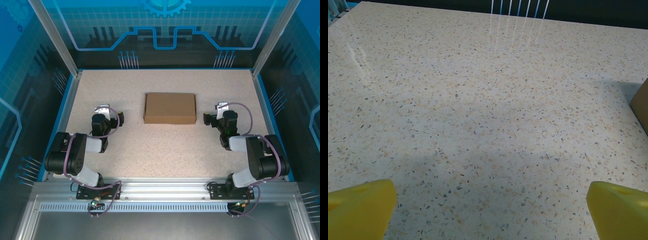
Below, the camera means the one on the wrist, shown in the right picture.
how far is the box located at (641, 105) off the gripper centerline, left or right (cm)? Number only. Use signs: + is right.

+17.5

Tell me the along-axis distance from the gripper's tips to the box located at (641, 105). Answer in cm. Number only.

14.3

